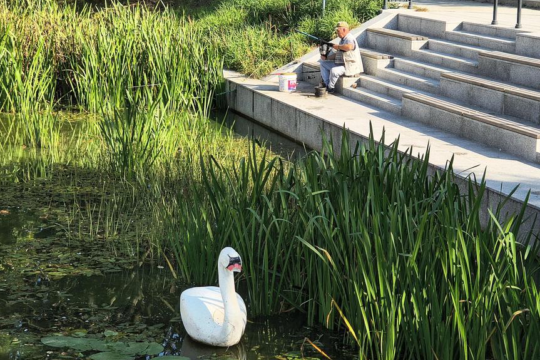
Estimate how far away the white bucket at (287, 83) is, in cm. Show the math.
Endpoints: (287, 73), (287, 92)
Physical span: about 31.0 cm
Span in pixels = 92 - 73 = 19 px
Focal length: about 800 px
Depth = focal length * physical span / span in pixels = 800 * 31.0 / 19 = 1305.3 cm
